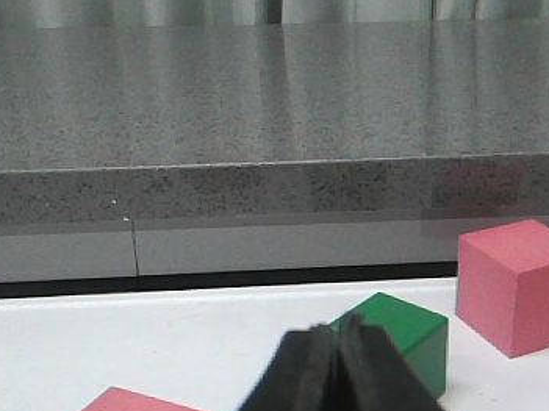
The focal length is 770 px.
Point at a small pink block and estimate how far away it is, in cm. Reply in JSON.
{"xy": [524, 274], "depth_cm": 45.2}
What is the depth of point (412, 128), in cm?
59.1
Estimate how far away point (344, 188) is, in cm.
53.3
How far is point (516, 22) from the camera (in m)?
1.034
